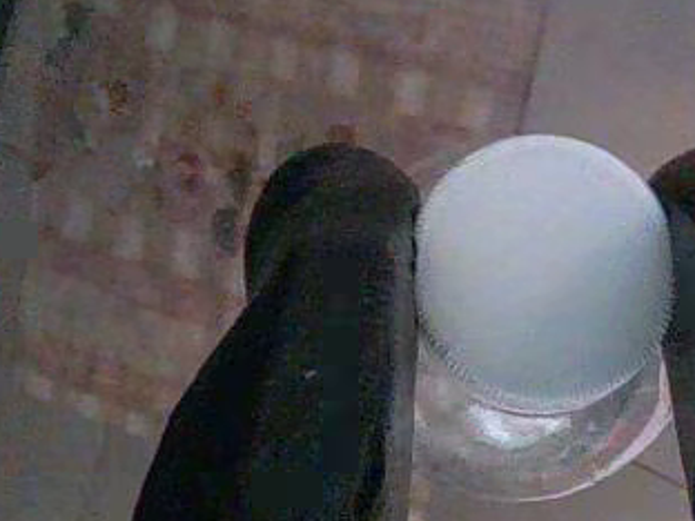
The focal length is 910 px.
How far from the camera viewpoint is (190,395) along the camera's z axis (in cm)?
6.9

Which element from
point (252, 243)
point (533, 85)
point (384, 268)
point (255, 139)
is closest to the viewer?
point (384, 268)

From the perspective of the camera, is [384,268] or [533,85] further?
[533,85]

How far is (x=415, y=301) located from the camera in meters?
0.089

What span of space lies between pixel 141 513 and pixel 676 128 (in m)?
0.603

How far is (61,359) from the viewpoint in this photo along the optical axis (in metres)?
0.859

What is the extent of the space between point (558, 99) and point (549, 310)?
1.883 feet

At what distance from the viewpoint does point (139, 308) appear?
2.665 ft

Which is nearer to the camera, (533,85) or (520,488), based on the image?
(520,488)

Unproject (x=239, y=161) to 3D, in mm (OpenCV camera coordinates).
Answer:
(-85, -81, 741)

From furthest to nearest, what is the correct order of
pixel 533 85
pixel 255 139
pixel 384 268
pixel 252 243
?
1. pixel 255 139
2. pixel 533 85
3. pixel 252 243
4. pixel 384 268

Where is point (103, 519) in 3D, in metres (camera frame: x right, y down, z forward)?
(-0.217, 0.233, 0.892)

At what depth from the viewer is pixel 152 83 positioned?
2.464 feet

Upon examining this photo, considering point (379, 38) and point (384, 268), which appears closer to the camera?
point (384, 268)

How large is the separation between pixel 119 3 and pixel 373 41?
219 mm

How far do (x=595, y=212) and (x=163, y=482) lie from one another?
4.8 cm

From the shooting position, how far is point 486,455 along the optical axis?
0.112 meters

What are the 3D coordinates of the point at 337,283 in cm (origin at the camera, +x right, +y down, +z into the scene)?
(-0.1, 0.2, 7.5)

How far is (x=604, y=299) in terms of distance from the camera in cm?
8.8

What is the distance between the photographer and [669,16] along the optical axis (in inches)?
23.18

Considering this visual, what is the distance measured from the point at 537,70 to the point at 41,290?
0.483m

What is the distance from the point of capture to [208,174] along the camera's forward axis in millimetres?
754

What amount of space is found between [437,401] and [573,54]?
1.837 feet
